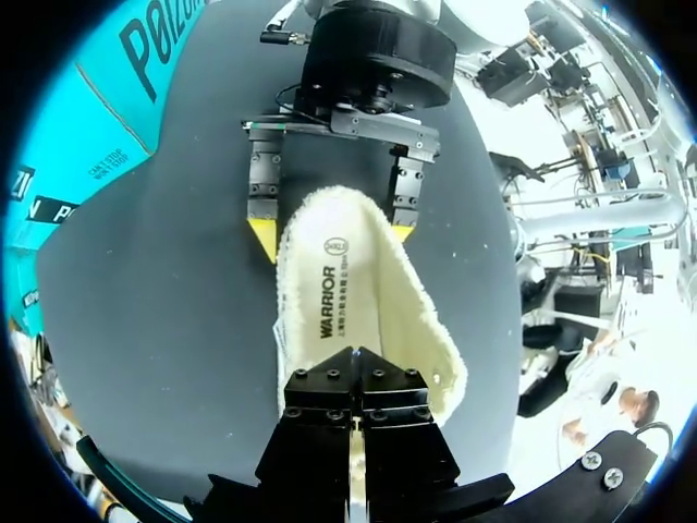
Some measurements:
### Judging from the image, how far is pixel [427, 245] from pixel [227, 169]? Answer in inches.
7.7 inches

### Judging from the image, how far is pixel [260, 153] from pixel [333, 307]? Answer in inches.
4.4 inches

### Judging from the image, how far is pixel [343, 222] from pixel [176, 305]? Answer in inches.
5.8 inches

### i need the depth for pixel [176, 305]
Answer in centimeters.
14.4 centimeters

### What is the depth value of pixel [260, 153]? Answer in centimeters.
12.3 centimeters

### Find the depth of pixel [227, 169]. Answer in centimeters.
15.9 centimeters

